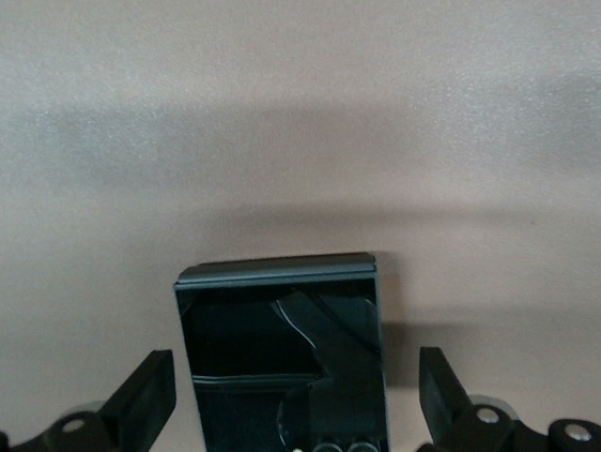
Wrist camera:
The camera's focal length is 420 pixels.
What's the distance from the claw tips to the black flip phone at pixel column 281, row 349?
1.0 in

